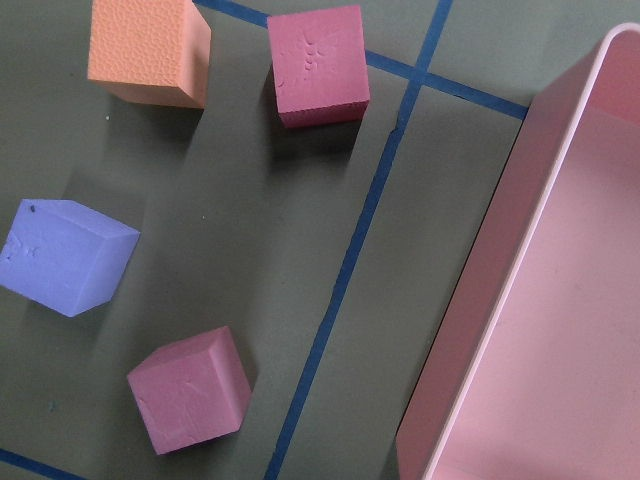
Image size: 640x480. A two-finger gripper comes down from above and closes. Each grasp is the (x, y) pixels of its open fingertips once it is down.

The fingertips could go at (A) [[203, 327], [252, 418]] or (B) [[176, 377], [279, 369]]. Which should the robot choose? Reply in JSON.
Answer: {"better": "A", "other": "finger_hits_object"}

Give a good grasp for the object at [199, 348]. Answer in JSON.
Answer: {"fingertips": [[153, 341], [246, 421]]}

